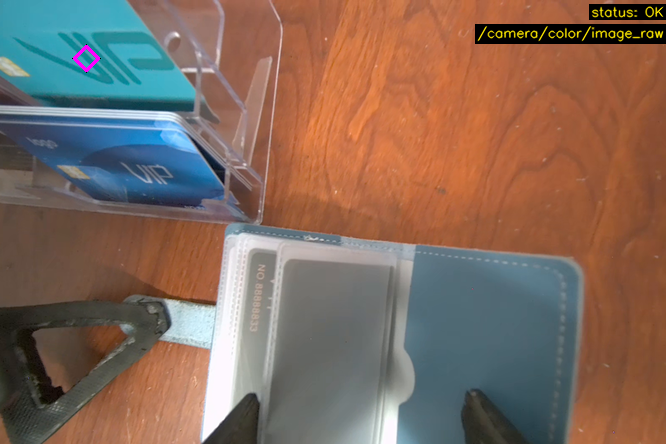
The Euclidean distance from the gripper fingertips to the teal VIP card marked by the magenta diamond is 152 millimetres.
